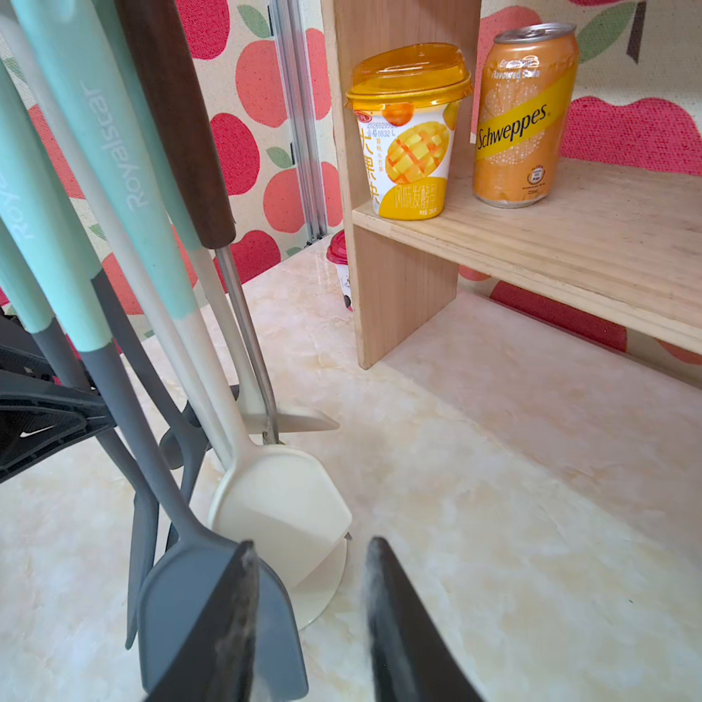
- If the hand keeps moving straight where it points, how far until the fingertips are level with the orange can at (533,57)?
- 27.0 cm
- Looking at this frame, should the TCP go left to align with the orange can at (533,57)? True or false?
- false
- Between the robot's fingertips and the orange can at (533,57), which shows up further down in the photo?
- the robot's fingertips
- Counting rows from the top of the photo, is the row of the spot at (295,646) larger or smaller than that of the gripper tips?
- larger
